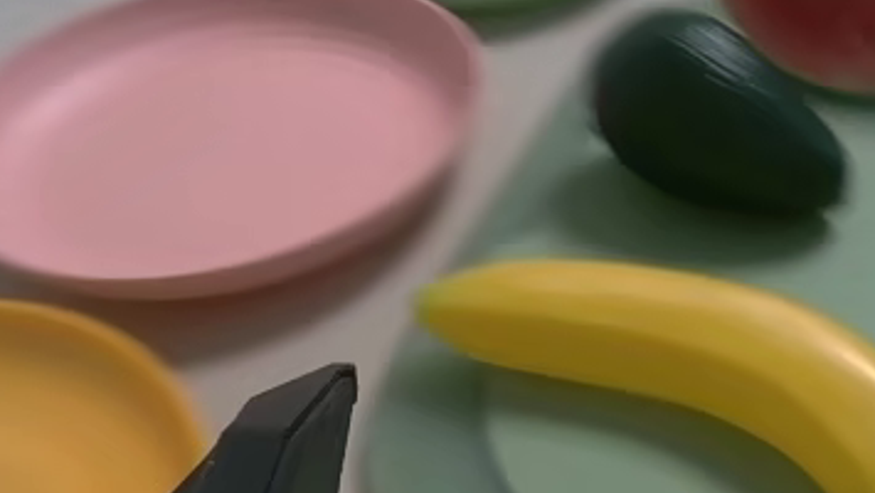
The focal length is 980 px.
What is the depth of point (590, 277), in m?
0.249
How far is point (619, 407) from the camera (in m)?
0.256
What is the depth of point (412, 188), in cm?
29.7
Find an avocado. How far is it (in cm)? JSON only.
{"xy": [698, 114], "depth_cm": 29.1}
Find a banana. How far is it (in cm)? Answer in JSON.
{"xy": [748, 356], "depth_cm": 23.2}
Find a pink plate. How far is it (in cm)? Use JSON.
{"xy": [205, 139], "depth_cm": 35.6}
